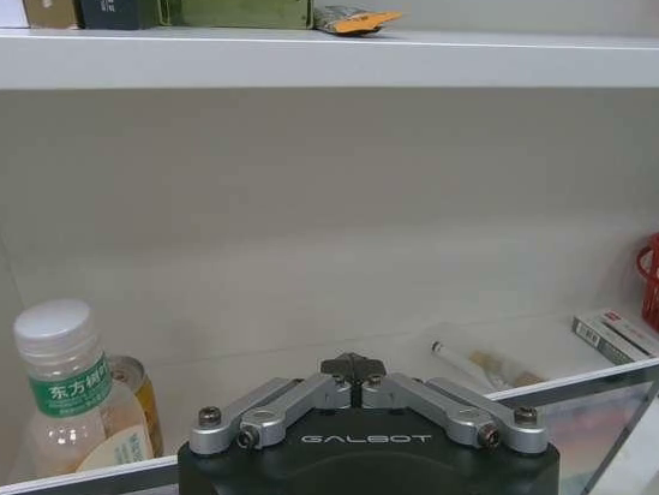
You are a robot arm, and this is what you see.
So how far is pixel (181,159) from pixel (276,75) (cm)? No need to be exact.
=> 26
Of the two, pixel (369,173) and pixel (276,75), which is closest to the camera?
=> pixel (276,75)
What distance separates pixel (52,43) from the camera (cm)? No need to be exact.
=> 17
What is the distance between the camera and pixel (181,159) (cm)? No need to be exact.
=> 43
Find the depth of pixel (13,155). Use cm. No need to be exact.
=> 39
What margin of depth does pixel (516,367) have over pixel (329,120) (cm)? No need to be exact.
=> 7
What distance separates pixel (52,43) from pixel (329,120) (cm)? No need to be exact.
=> 30
